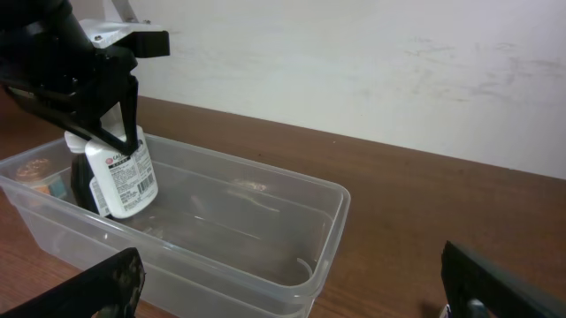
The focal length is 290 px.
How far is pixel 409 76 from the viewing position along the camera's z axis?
535 millimetres

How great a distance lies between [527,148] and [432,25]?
286mm

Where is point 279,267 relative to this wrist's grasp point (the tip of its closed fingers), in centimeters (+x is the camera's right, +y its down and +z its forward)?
(0.0, 8.2, 21.2)

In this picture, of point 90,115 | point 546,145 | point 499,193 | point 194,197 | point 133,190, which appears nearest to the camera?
point 90,115

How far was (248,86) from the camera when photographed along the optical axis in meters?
0.668

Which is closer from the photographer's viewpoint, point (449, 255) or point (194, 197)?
point (449, 255)

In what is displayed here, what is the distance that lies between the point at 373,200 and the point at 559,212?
0.285m

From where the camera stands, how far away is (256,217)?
1.074ft

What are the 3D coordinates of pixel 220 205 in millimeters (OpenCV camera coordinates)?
(-71, 56, 340)

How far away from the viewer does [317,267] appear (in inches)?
7.38

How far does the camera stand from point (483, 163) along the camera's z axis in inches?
21.98

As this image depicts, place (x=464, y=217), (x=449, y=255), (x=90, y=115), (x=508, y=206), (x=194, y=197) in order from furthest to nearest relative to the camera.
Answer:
(x=508, y=206), (x=464, y=217), (x=194, y=197), (x=90, y=115), (x=449, y=255)

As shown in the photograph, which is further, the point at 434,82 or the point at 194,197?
the point at 434,82

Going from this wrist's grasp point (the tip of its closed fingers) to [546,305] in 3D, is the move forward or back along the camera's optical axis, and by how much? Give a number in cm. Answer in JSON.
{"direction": "back", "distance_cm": 3.6}

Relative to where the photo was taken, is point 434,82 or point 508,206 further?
point 434,82

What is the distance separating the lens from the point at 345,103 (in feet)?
1.981

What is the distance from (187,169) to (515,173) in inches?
22.93

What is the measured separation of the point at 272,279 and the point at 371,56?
44.3cm

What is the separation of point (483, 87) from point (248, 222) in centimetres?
46.8

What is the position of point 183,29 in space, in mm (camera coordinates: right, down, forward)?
(-226, -299, 664)

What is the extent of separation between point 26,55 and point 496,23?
1.948 feet

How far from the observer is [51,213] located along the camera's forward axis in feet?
0.803

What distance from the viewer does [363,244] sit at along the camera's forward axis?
348 mm

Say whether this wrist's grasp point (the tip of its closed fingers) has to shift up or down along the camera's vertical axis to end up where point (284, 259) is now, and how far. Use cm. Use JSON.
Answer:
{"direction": "down", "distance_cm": 7.7}

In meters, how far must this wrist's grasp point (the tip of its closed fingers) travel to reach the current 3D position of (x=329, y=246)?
0.118

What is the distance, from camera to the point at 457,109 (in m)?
0.529

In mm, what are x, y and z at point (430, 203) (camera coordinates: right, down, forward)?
(227, 69, 433)
